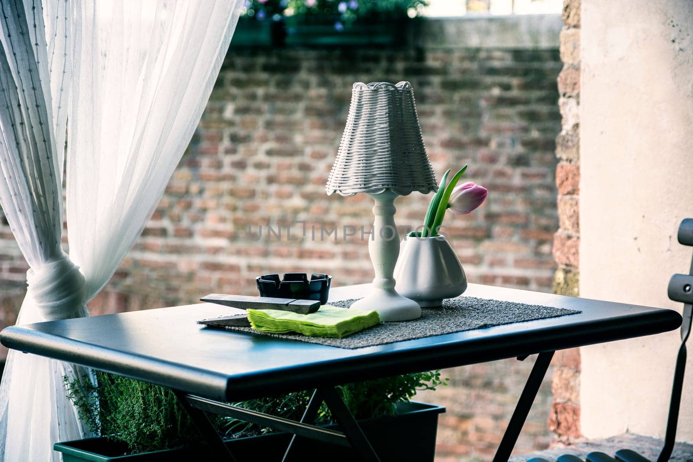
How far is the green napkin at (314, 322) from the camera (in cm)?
198.9
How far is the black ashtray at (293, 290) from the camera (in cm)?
211.9
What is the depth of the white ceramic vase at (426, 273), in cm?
217.4
